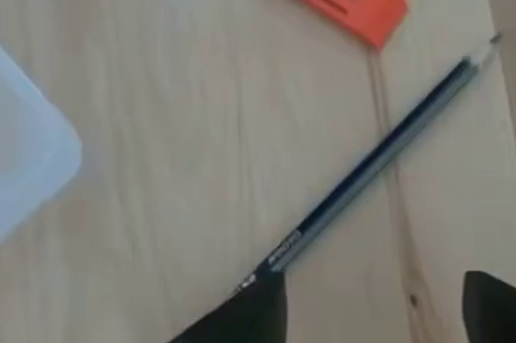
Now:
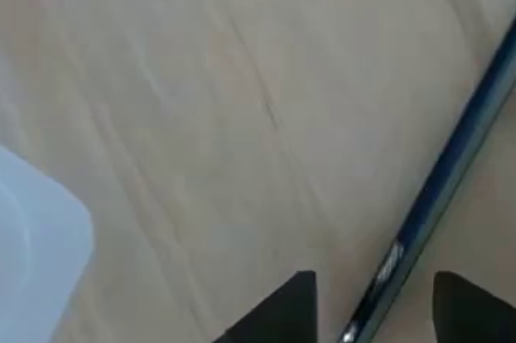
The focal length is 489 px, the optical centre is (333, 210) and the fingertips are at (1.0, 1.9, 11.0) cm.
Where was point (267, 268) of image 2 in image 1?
[204, 227]
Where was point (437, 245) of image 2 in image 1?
[323, 239]
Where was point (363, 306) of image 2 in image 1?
[263, 264]
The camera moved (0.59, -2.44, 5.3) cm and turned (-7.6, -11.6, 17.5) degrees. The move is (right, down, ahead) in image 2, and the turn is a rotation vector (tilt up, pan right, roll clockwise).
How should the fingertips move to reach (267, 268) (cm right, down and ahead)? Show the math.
Match in image 1: (204, 227)
Lens distortion: small
Corrected for the turn = (204, 227) rotated by (7.6, 11.6, -17.5) degrees = (305, 185)
Disparity in y = 185 - 268 = -83 px
Pixels from centre = 185 - 210 = -25 px
Depth = (focal length * move down - pixels from centre * move ahead) / disparity = (489 * (-2.44) - (-25) * 5.3) / (-83) = (-1193.16 - (-132.5)) / (-83) = -1060.66 / (-83) = 12.8 cm
Right of the camera = (x - centre x) * depth / focal length = (267 - 333) * 12.8 / 489 = -1.7 cm
Down from the camera = (y - centre y) * depth / focal length = (268 - 210) * 12.8 / 489 = 1.5 cm
From the fingertips = (right, down, depth) - fingertips = (-1.7, 1.5, 12.8) - (1.0, 1.9, 11.0) = (-2.7, -0.4, 1.8) cm
Between the fingers? no
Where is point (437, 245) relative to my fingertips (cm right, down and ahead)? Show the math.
Match in image 1: (323, 239)
Lens distortion: small
Corrected for the turn = (323, 239) rotated by (7.6, 11.6, -17.5) degrees = (421, 161)
Disparity in y = 161 - 245 = -84 px
Pixels from centre = 161 - 210 = -49 px
Depth = (focal length * move down - pixels from centre * move ahead) / disparity = (489 * (-2.44) - (-49) * 5.3) / (-84) = (-1193.16 - (-259.7)) / (-84) = -933.46 / (-84) = 11.1 cm
Right of the camera = (x - centre x) * depth / focal length = (437 - 333) * 11.1 / 489 = 2.4 cm
Down from the camera = (y - centre y) * depth / focal length = (245 - 210) * 11.1 / 489 = 0.8 cm
From the fingertips = (right, down, depth) - fingertips = (2.4, 0.8, 11.1) - (1.0, 1.9, 11.0) = (1.4, -1.1, 0.1) cm
Between the fingers? maybe
